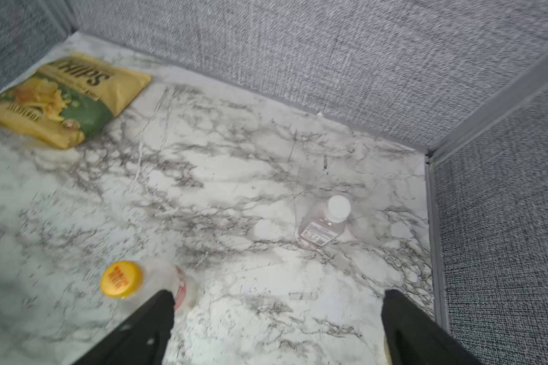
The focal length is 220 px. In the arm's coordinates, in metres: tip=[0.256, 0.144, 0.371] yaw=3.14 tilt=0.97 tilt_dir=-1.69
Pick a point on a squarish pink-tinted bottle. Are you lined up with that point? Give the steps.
Squarish pink-tinted bottle: at (323, 226)
Where the gripper would land if lowered straight down: (249, 307)
Gap right in the picture ~ 0.116 m
Gap up in the picture ~ 0.118 m
Picture right, in the arm's axes = (cos(yaw), sin(yaw)) = (cos(3.14), sin(3.14)) = (-1.000, 0.002)
Picture up, in the arm's axes = (-sin(yaw), cos(yaw)) = (-0.002, -1.000)
Move = gap right * picture right + gap up * picture up = 0.116 * (-1.000, 0.002) + 0.118 * (-0.002, -1.000) = (-0.116, -0.118) m
Goal = tip + move = (0.256, 0.144) + (-0.116, -0.118) = (0.140, 0.026) m
Length of the move = sqrt((-0.116)**2 + (-0.118)**2) = 0.165 m
Lined up (within 0.02 m)? 0.165 >= 0.02, so no
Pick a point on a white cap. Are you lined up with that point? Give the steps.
White cap: at (338, 206)
Where the gripper would land if lowered straight down: (249, 307)
Gap right in the picture ~ 0.130 m
Gap up in the picture ~ 0.137 m
Picture right, in the arm's axes = (cos(yaw), sin(yaw)) = (cos(3.14), sin(3.14)) = (-1.000, 0.002)
Picture up, in the arm's axes = (-sin(yaw), cos(yaw)) = (-0.002, -1.000)
Move = gap right * picture right + gap up * picture up = 0.130 * (-1.000, 0.002) + 0.137 * (-0.002, -1.000) = (-0.130, -0.137) m
Goal = tip + move = (0.256, 0.144) + (-0.130, -0.137) = (0.126, 0.007) m
Length of the move = sqrt((-0.130)**2 + (-0.137)**2) = 0.189 m
Lined up (within 0.02 m)? 0.189 >= 0.02, so no
